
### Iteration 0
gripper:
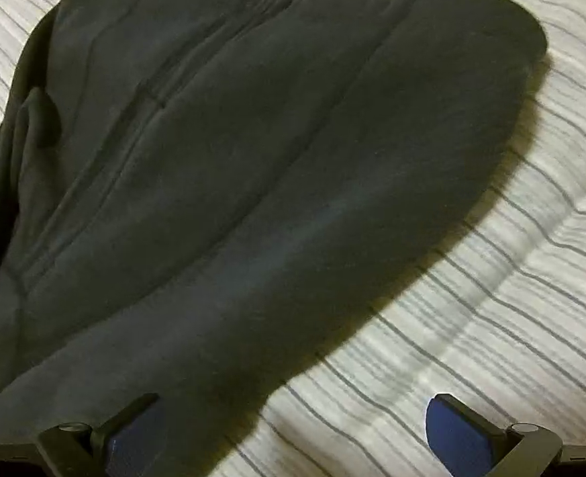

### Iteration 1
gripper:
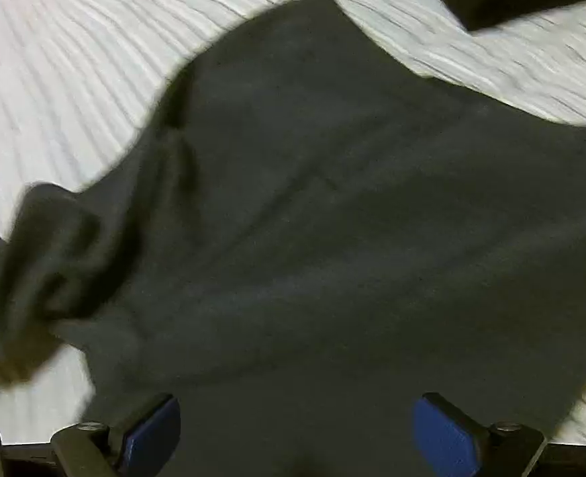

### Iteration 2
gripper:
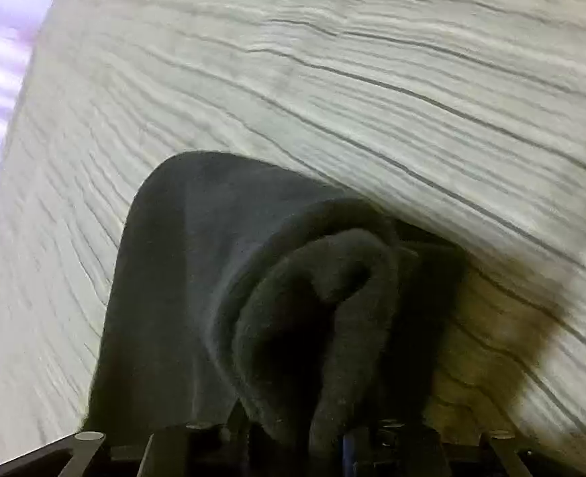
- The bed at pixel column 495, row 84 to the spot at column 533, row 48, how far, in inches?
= 0.9
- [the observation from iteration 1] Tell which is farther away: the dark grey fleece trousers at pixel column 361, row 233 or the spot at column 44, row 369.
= spot at column 44, row 369
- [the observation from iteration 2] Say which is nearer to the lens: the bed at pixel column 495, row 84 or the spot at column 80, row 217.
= bed at pixel column 495, row 84
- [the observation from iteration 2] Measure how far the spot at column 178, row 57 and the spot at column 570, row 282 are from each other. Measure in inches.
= 14.4
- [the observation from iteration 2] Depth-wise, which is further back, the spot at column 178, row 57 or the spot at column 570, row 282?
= spot at column 178, row 57
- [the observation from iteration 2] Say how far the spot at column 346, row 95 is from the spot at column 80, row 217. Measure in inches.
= 14.8
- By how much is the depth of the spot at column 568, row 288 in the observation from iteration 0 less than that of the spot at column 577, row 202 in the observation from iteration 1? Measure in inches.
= 1.4
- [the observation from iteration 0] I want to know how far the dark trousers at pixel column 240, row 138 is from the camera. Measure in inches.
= 9.1
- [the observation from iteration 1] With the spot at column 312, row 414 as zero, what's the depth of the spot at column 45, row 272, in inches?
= 2.4
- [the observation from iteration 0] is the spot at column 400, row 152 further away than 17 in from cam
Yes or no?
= no
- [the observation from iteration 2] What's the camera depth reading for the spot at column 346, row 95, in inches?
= 9.6
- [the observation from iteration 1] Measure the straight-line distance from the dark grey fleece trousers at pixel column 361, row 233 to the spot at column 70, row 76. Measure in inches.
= 15.8
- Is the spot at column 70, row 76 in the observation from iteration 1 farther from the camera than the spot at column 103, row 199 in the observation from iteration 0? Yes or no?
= yes
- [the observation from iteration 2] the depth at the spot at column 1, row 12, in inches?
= 49.0
